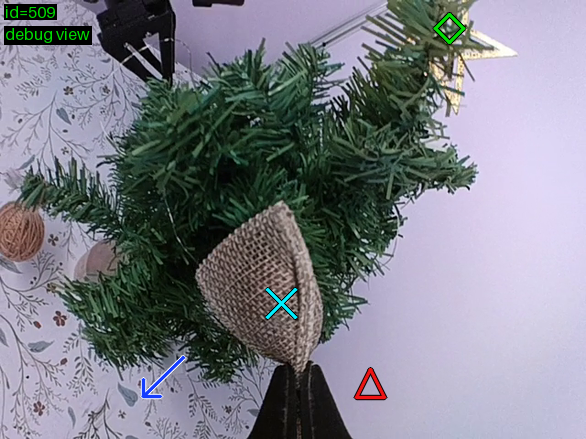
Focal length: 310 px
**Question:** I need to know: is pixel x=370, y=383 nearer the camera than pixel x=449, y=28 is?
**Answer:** No

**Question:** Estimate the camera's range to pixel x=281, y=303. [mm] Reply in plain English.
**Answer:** The image puts pixel x=281, y=303 at a depth of 88 mm.

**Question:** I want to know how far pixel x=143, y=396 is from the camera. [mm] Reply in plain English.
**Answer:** The depth of pixel x=143, y=396 is 312 mm.

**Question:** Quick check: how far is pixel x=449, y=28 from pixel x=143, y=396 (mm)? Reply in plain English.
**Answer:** The Euclidean distance from pixel x=449, y=28 to pixel x=143, y=396 measures 440 mm.

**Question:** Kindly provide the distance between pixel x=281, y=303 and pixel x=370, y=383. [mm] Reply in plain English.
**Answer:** The estimated distance from pixel x=370, y=383 to pixel x=281, y=303 is 529 mm.

